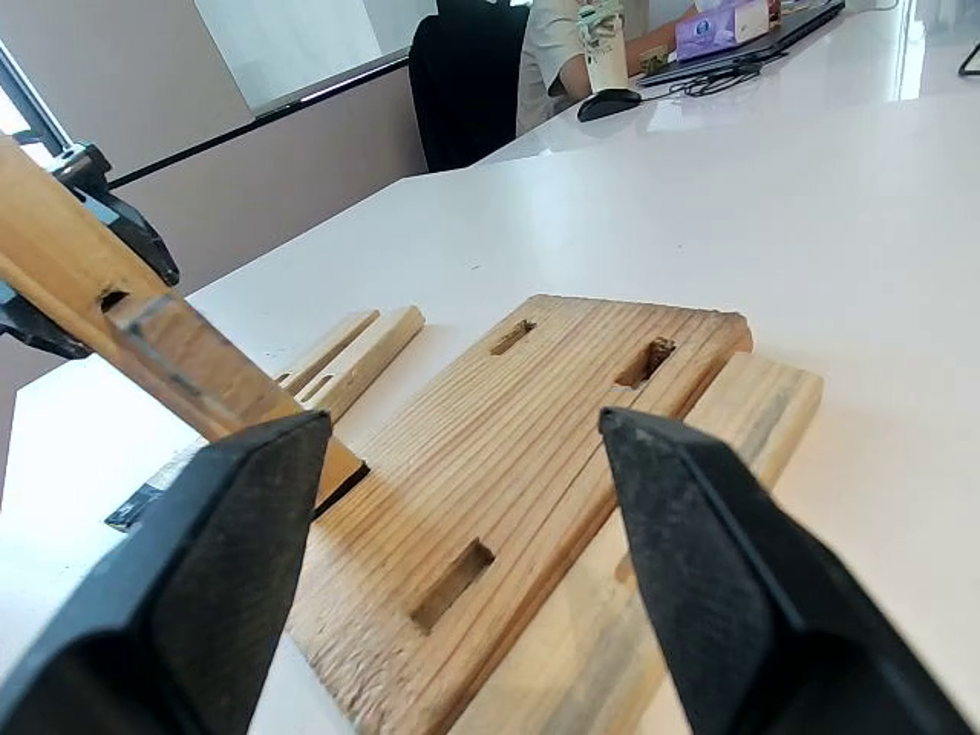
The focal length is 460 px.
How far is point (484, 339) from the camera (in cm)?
25.7
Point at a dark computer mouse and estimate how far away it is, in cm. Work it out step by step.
Location: (604, 103)
Edge pixels: (577, 111), (635, 93)
Size in the image = √((635 - 577)² + (111 - 93)²) = 61 px
Real size ≈ 8.9 cm
Distance = focal length · real size / size in the image = 460 · 8.9 / 61 = 67.1 cm
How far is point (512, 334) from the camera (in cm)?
25.1
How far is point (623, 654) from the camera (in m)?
0.11
